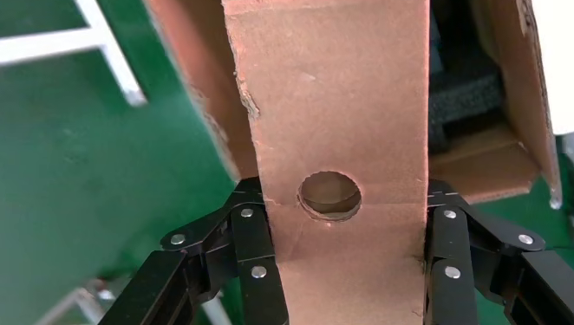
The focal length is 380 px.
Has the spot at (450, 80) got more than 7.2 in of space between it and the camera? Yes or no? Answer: yes
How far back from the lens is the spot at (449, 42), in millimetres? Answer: 505
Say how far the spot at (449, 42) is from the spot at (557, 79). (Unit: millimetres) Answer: 142
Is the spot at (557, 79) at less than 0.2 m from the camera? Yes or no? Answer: no
